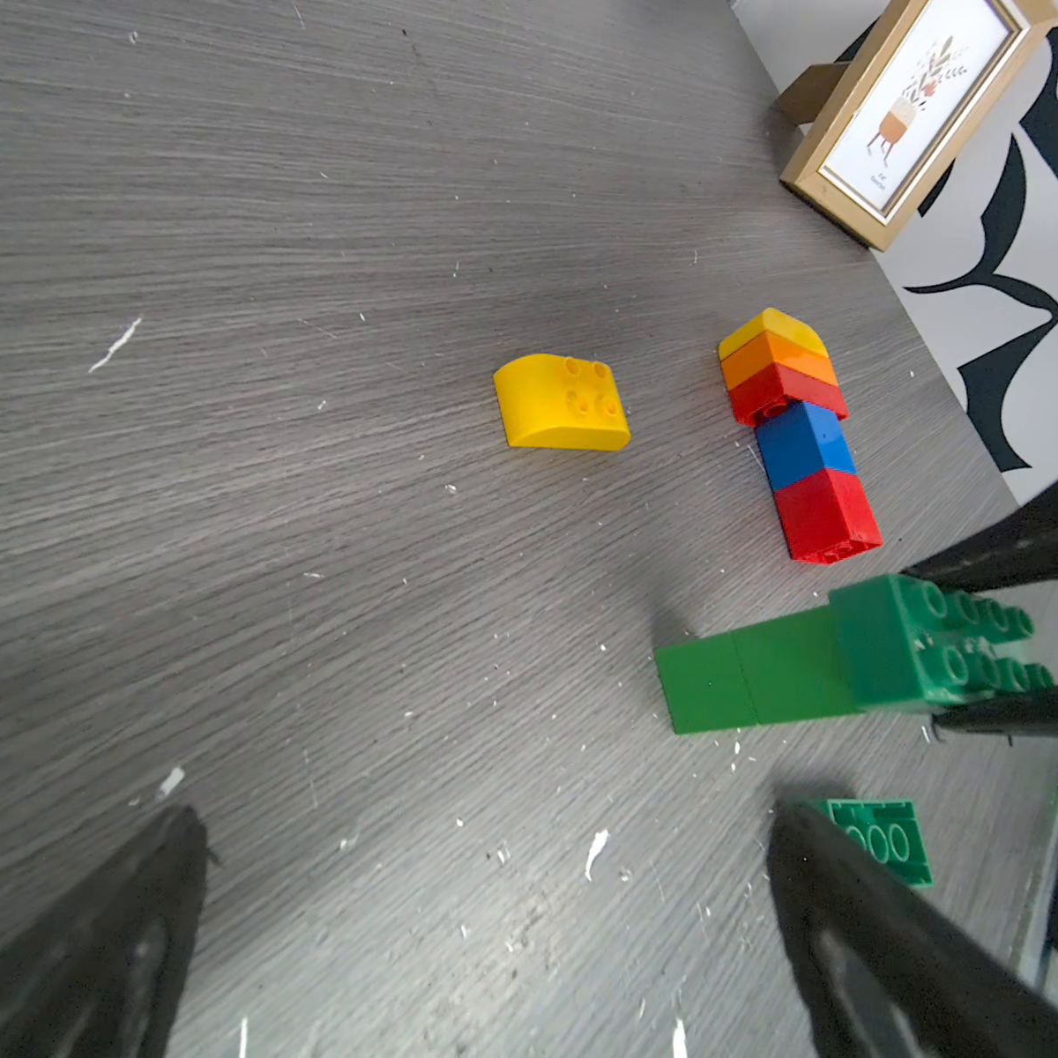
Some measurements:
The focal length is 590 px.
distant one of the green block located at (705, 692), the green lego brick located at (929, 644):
The green block.
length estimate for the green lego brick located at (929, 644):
2 in.
